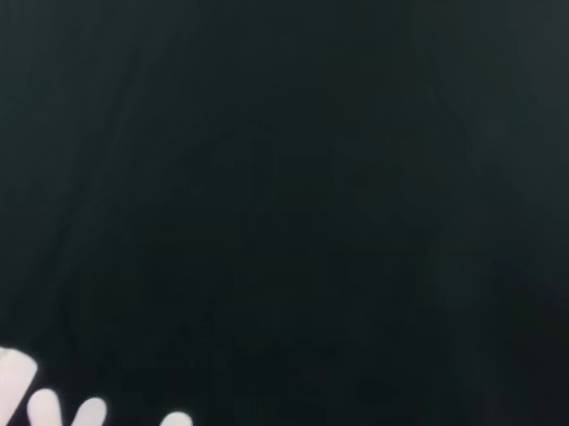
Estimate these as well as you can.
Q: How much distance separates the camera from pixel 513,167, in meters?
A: about 0.318 meters
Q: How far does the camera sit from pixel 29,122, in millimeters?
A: about 405 millimeters
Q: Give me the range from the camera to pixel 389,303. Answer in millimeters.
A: about 307 millimeters
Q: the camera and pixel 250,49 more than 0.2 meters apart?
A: yes
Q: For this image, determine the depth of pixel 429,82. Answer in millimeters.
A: about 347 millimeters
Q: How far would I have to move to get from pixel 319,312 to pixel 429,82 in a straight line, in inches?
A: about 4.1 inches
